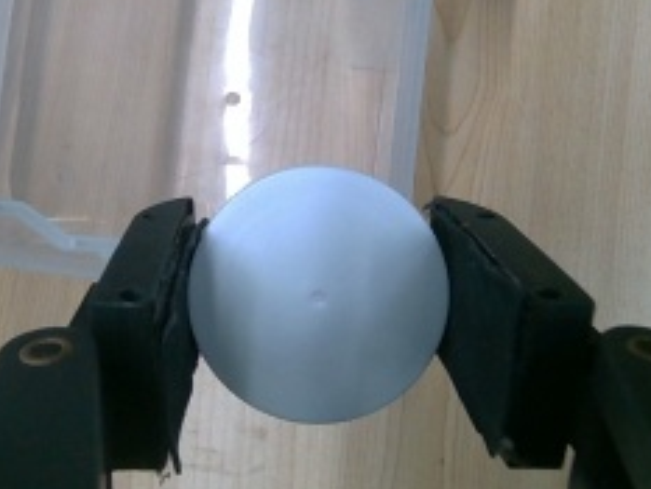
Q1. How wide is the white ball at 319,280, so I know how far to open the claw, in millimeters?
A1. around 38 mm

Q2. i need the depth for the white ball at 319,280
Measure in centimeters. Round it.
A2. around 9 cm

